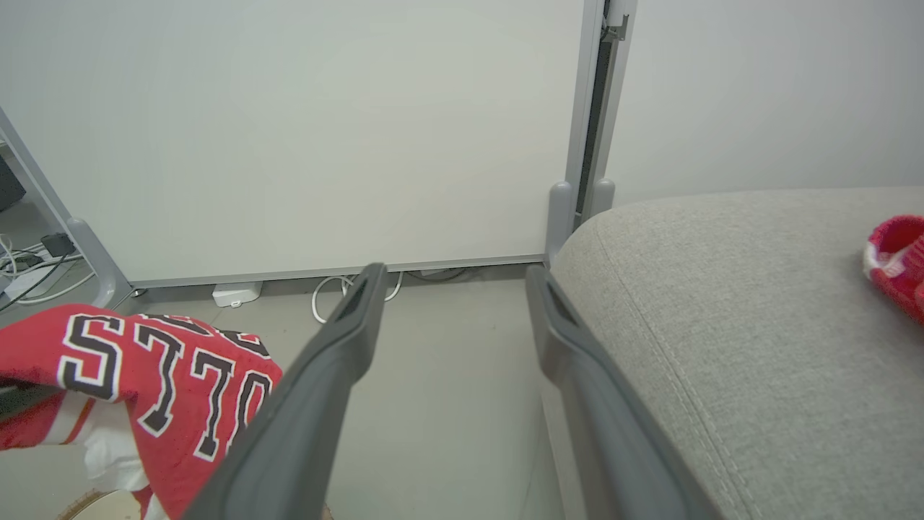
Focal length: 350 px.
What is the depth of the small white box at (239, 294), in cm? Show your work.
Actual span ≈ 10.0 cm
Edge pixels: (213, 296), (260, 293)
Span in pixels = √((260 − 213)² + (296 − 293)²) = 47 px
Depth = focal length × actual span / span in pixels = 350 × 10.0 / 47 = 74.5 cm
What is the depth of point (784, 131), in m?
0.599
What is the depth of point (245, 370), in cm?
21.7
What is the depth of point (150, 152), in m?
0.592
